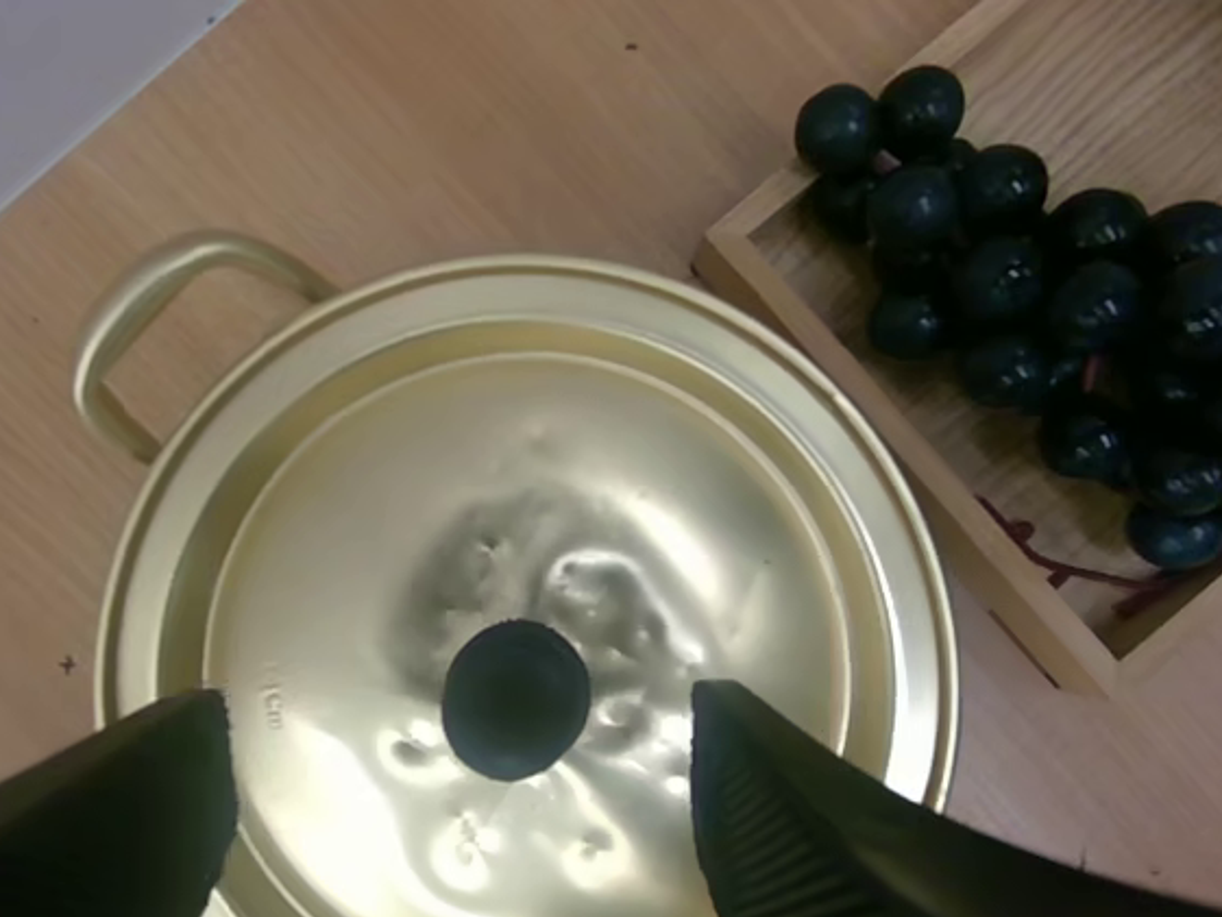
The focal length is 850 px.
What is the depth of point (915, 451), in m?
0.218
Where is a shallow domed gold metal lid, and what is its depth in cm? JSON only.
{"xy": [573, 447], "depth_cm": 17.1}
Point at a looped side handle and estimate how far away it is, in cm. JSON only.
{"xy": [162, 273], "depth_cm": 15.6}
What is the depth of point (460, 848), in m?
0.168
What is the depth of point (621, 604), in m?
0.167
